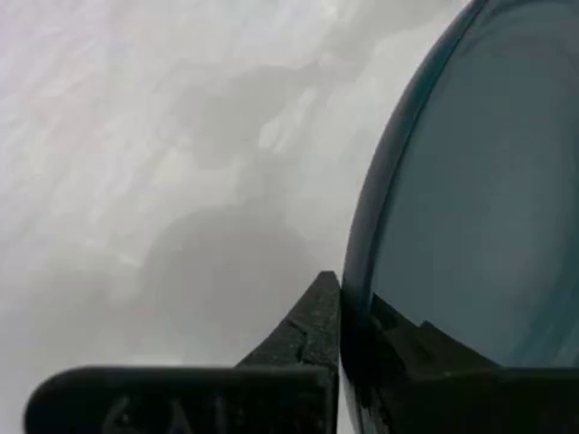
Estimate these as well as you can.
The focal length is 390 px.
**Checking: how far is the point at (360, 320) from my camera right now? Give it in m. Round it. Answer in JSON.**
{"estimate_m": 0.08}

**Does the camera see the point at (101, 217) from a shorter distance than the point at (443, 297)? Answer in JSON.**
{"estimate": false}

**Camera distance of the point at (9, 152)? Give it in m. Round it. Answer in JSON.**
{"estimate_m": 0.21}

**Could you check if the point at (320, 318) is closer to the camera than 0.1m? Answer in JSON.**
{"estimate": true}

